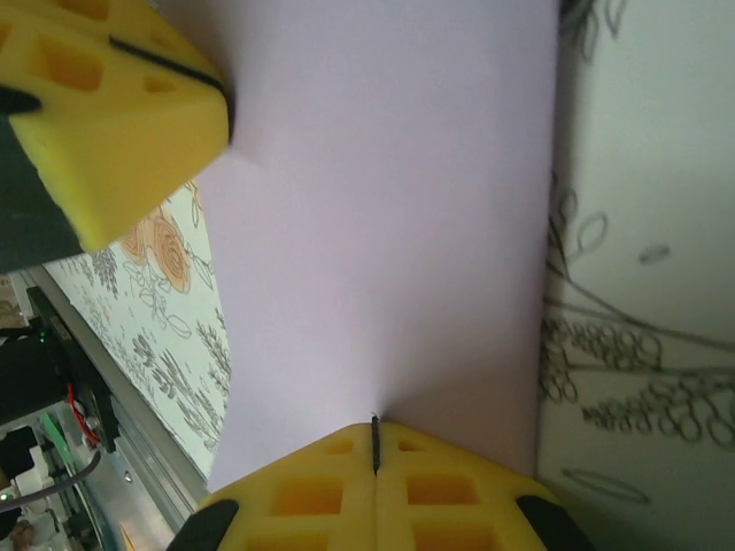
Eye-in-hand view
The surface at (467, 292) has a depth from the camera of 67 mm.
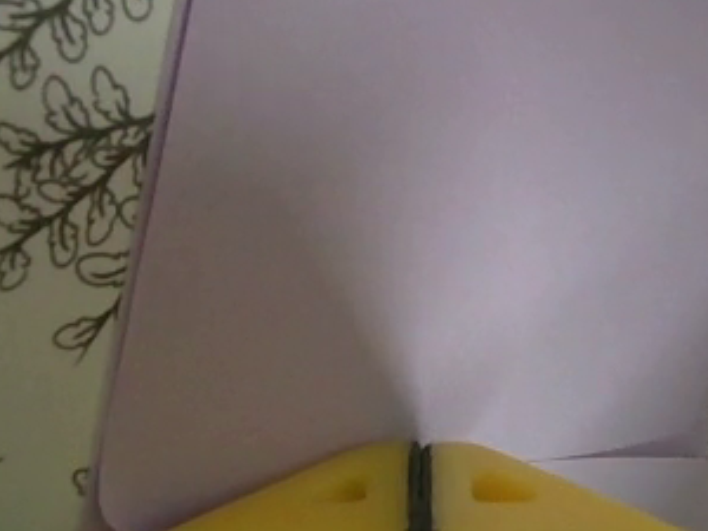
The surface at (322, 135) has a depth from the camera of 78 mm.
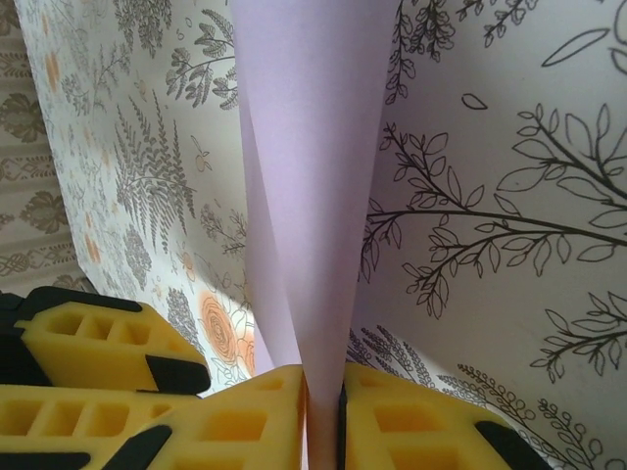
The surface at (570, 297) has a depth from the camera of 70 mm.
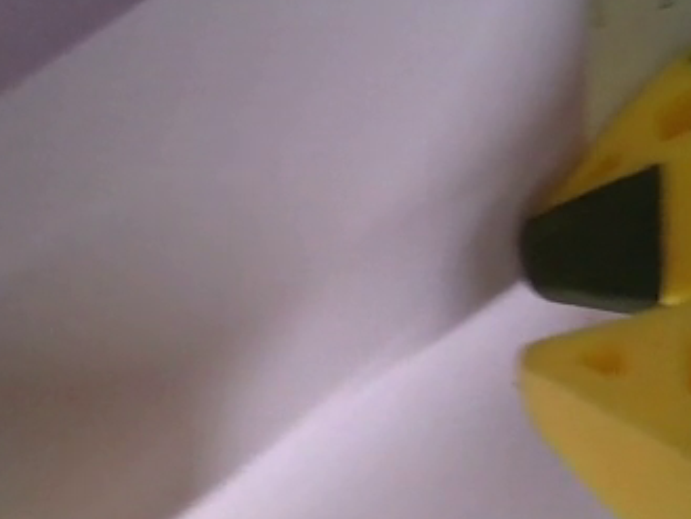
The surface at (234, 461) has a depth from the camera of 107 mm.
